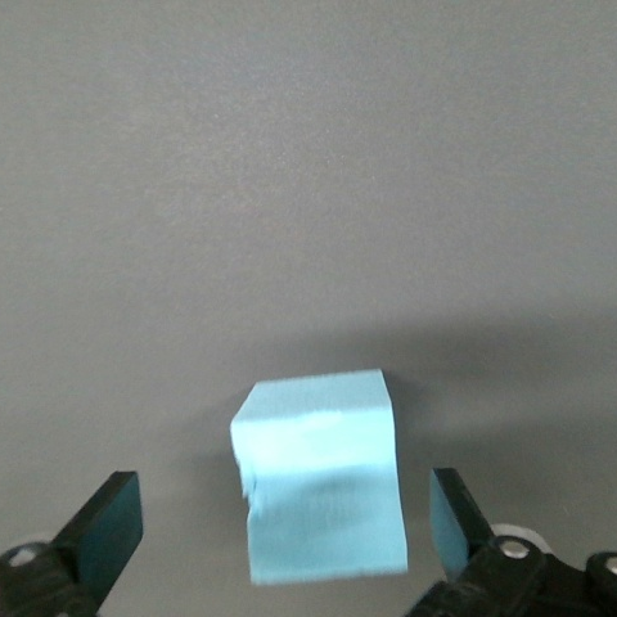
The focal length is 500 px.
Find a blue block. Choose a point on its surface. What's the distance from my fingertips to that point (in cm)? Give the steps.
Where the fingertips would meet: at (287, 502), depth ≈ 16.4 cm
Blue block: at (312, 437), depth ≈ 16.6 cm
Ahead = object depth - fingertip depth = 16.6 - 16.4 = 0.2 cm
Right of the fingertips ≈ 0.8 cm
Down from the fingertips ≈ -2.1 cm
Distance = √(ahead² + right² + down²) = √(0.2² + 0.8² + (-2.1)²) = 2.3 cm
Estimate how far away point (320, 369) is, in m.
0.23
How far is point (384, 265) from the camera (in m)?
0.22
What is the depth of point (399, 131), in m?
0.22
